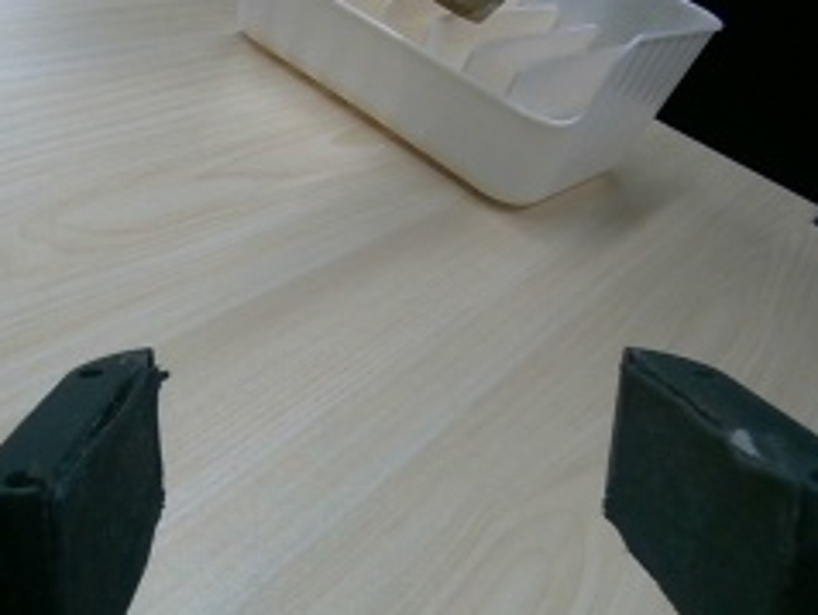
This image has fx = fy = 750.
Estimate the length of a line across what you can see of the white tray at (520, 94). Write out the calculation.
True size ≈ 21.6 cm
Edge pixels: (259, 42), (660, 99)
Size in pixels = √((660 − 259)² + (99 − 42)²) = 405 px
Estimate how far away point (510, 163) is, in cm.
34.3
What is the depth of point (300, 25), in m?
0.395
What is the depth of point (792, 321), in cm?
36.1
